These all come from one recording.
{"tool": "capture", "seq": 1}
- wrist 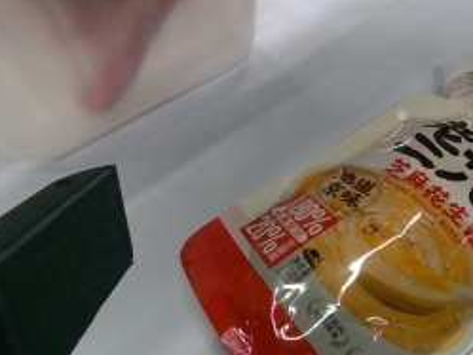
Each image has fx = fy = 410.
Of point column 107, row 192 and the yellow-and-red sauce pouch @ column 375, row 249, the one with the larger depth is the yellow-and-red sauce pouch @ column 375, row 249.
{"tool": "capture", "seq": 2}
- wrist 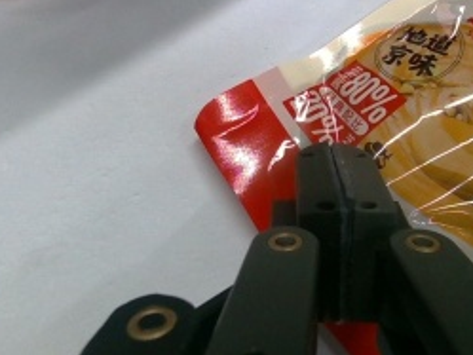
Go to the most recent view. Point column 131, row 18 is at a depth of 135 millimeters.
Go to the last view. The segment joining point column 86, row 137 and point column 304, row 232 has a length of 71 millimeters.
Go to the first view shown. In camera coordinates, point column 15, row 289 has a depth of 57 millimeters.
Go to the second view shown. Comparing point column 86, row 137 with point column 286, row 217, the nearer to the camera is point column 286, row 217.
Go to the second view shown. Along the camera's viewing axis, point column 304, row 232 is 75 millimeters out.
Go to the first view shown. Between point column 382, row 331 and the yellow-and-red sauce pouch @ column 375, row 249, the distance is 26 millimeters.
